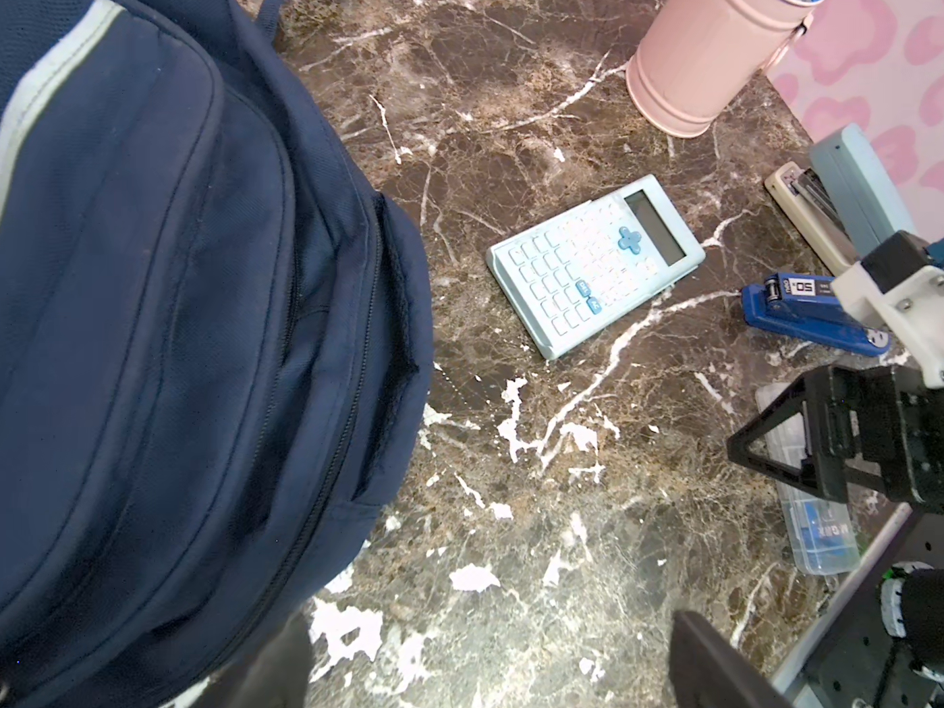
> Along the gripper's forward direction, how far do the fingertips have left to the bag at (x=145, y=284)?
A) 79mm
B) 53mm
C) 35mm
A
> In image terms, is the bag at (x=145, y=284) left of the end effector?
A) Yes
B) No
A
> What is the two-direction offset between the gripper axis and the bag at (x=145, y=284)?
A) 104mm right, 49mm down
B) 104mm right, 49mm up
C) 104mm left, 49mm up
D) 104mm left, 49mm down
C
